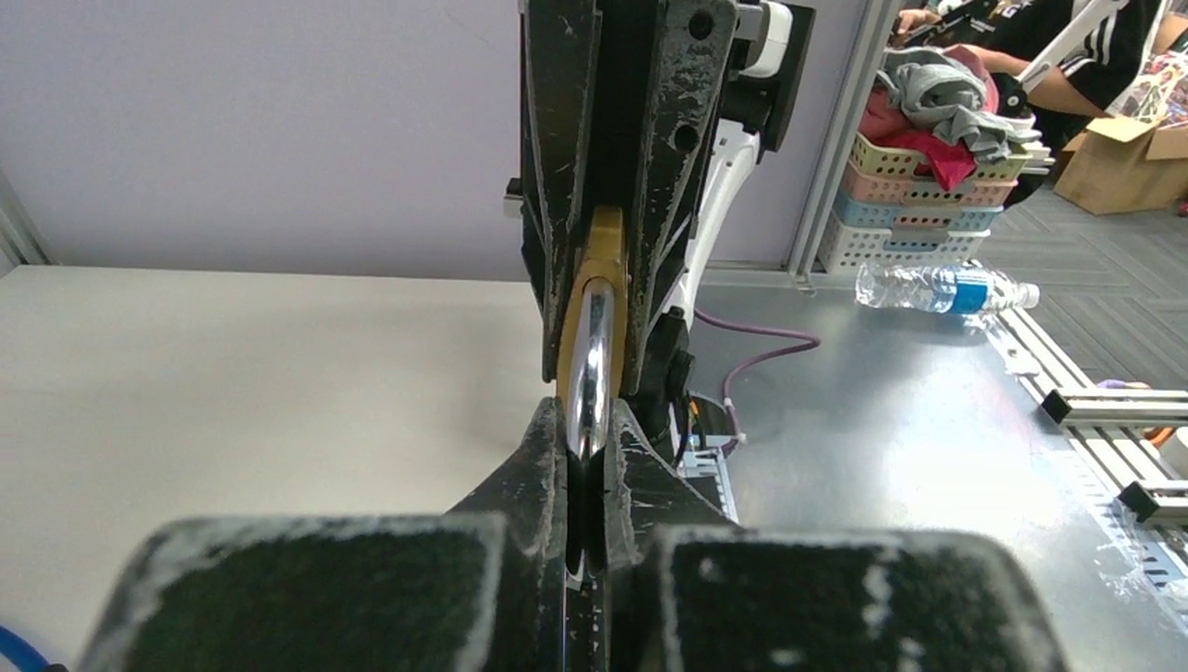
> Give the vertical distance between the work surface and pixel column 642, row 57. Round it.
~0.40 meters
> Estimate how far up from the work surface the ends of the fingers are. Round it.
~0.34 meters
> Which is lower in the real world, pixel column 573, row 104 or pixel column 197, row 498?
pixel column 197, row 498
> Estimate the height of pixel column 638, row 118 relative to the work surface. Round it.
~0.39 meters
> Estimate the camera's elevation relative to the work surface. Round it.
~0.45 meters
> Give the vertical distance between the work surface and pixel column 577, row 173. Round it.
~0.37 meters
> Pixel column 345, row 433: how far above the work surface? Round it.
~0.00 meters
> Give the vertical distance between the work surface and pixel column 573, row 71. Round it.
~0.40 meters
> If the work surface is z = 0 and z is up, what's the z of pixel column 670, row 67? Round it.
~0.40 meters
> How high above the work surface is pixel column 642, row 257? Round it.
~0.36 meters
